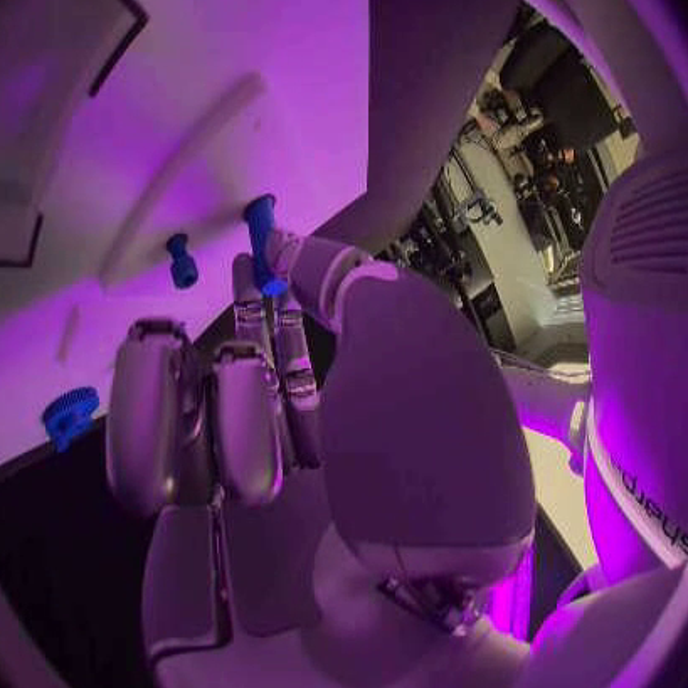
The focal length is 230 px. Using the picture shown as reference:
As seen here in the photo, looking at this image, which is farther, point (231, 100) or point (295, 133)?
point (295, 133)

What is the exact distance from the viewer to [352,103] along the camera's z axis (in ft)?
0.325

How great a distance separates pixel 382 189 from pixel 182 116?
0.233m

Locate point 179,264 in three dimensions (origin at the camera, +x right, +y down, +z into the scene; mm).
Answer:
(-80, -30, 90)

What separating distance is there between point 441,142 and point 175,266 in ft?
0.906

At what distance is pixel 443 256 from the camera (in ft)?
1.823

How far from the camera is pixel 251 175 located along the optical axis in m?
0.099

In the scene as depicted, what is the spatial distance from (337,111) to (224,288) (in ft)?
0.491

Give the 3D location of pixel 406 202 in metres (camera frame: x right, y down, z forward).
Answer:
(0.108, -0.193, 0.353)

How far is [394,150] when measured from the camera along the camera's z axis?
0.176 m

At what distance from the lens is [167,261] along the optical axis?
99 millimetres

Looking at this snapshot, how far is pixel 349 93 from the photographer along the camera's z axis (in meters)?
0.091

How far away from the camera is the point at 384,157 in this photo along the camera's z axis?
0.176 metres

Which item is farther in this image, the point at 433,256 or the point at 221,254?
the point at 433,256

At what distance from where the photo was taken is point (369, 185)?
0.213 metres

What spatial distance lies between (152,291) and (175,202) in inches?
2.40

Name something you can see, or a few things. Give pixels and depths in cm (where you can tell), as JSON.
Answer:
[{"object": "thin blue peg", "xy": [259, 238], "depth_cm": 11.4}, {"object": "board", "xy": [192, 68]}]

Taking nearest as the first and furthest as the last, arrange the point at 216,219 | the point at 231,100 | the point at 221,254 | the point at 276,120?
the point at 231,100, the point at 276,120, the point at 216,219, the point at 221,254
